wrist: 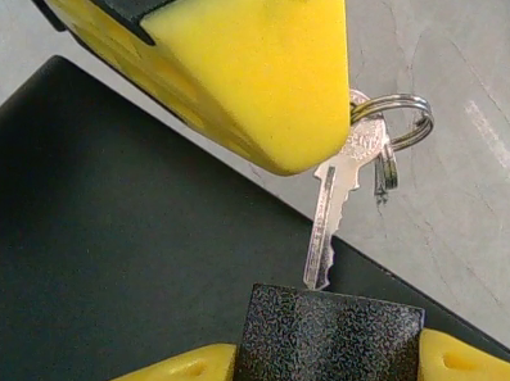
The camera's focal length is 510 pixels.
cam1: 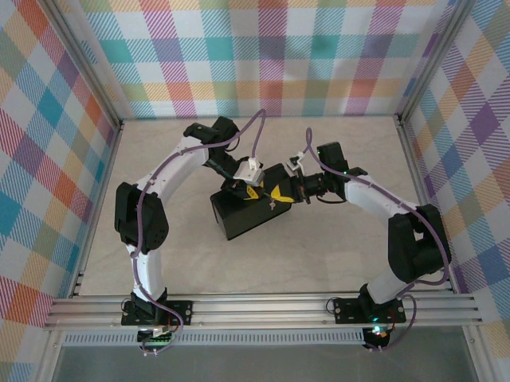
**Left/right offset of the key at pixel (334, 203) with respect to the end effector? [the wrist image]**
right 0.003 m

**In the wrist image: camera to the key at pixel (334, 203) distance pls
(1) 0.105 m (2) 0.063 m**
1

